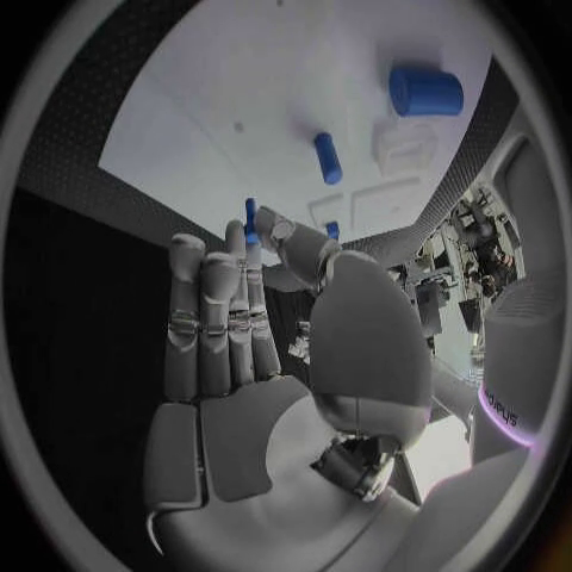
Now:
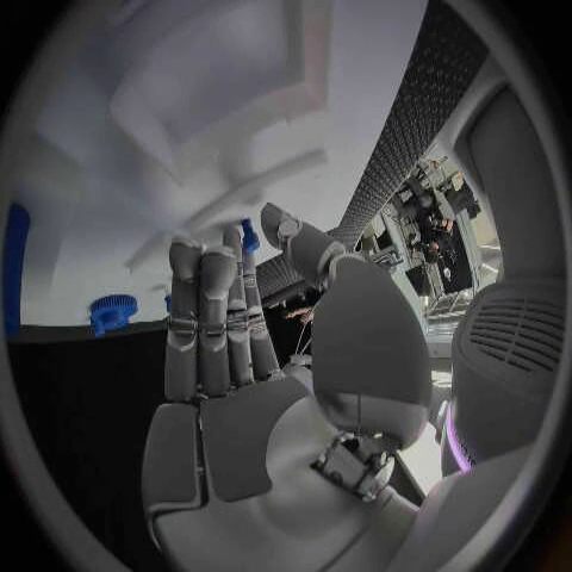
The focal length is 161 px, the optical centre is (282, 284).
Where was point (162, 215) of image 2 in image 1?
[353, 182]
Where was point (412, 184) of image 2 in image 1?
[474, 209]
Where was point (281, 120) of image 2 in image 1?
[410, 163]
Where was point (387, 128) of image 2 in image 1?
[448, 169]
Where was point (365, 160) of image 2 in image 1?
[435, 183]
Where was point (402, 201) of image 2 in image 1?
[463, 226]
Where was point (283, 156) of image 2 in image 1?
[404, 176]
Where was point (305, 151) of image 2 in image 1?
[412, 176]
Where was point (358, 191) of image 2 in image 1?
[429, 201]
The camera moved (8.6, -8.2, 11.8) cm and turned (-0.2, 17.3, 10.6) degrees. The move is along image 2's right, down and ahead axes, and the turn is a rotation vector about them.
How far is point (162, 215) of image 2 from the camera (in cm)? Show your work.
In image 1: (353, 182)
Lens distortion: too large to triangulate
Estimated depth ≈ 7.9 cm
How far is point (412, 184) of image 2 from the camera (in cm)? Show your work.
In image 1: (474, 209)
Lens distortion: too large to triangulate
Estimated depth ≈ 143.5 cm
